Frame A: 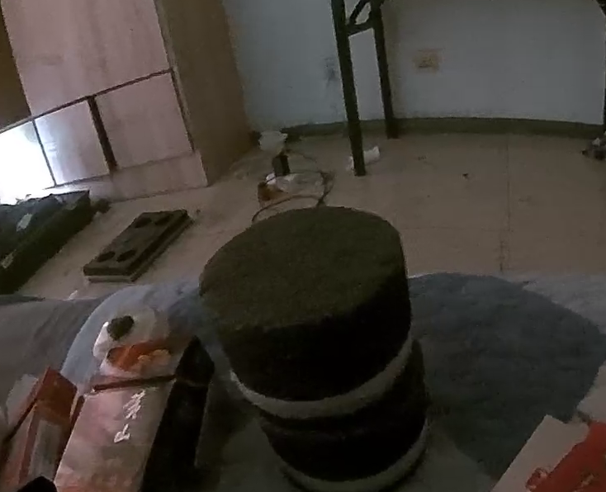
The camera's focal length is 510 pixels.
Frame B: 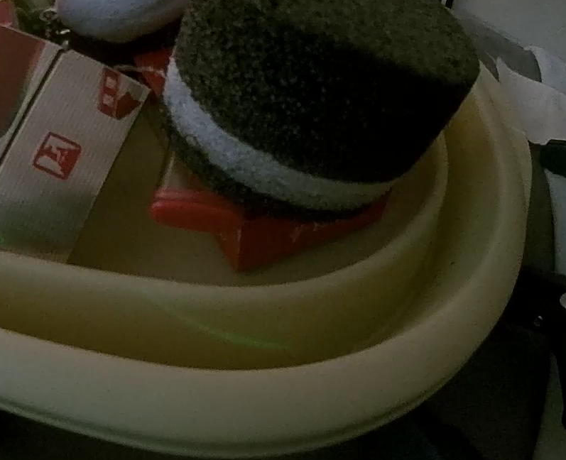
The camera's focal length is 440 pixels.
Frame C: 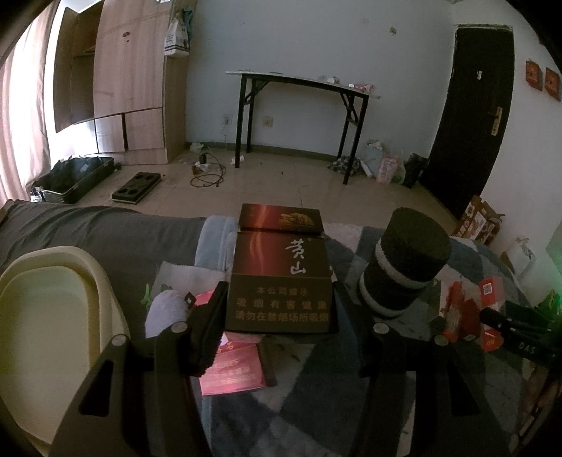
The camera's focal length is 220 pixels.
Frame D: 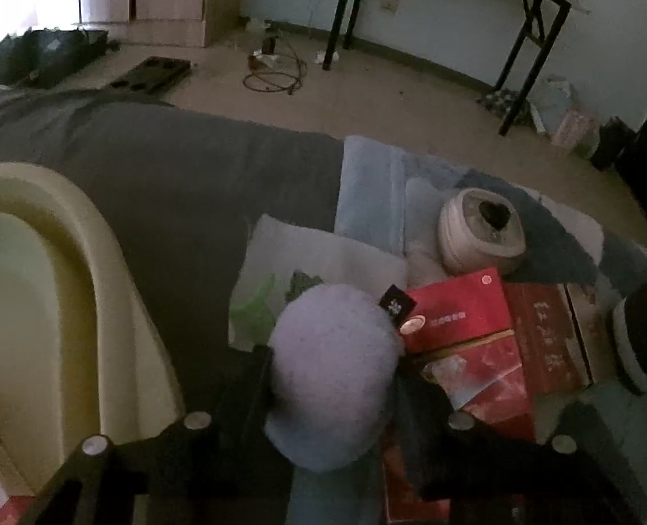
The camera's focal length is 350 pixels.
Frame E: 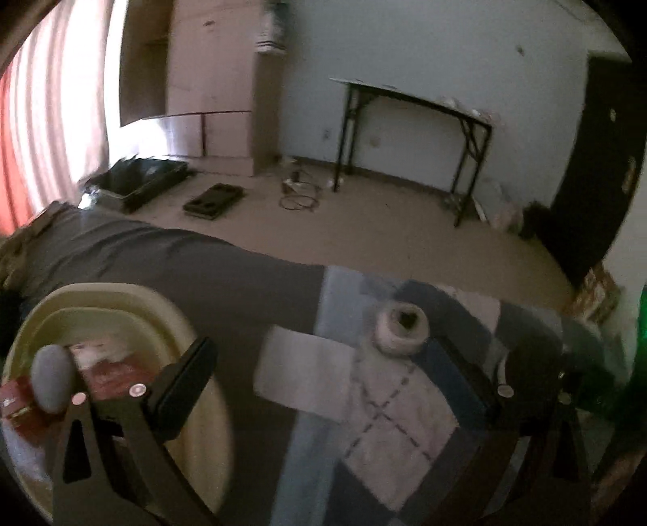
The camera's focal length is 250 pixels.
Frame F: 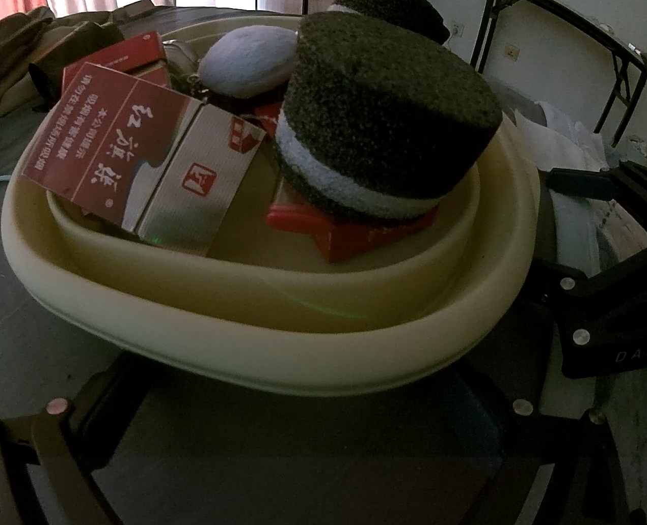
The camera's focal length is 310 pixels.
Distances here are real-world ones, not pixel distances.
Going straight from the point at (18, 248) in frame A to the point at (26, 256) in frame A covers 4 cm.
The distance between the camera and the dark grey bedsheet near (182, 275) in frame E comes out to 25 cm.
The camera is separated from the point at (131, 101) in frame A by 188 cm.
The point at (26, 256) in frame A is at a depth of 174 cm.
